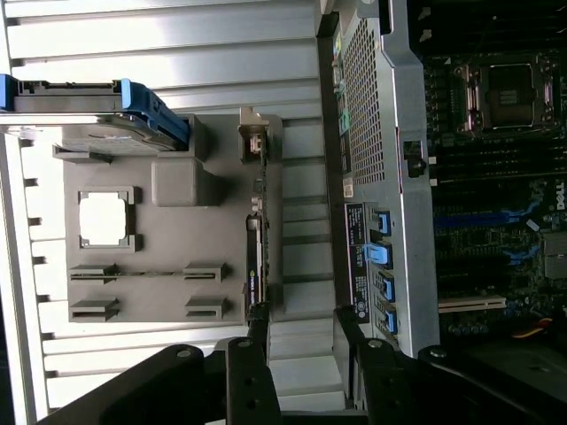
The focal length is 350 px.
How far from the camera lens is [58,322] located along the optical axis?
1.179 feet

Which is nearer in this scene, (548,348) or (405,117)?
(405,117)

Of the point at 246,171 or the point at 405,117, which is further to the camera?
the point at 246,171

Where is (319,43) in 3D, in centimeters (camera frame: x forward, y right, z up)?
(33.3, 3.5, 16.6)

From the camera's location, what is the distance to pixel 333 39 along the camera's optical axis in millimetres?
323

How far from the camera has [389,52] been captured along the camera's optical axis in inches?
7.71

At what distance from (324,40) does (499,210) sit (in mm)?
237

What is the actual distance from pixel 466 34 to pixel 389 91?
0.206 metres

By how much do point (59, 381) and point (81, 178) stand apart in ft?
0.705

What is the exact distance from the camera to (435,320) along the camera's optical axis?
7.48 inches

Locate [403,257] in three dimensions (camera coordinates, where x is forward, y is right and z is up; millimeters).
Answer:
(191, 66, -22)

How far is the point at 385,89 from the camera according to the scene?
0.644 feet

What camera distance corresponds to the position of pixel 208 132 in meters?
0.346

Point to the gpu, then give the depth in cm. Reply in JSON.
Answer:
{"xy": [254, 240], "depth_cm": 27.7}

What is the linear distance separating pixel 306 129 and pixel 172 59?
6.00 inches

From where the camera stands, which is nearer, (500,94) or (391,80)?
(391,80)

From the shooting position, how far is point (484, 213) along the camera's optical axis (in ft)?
1.110

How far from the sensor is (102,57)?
0.348 metres
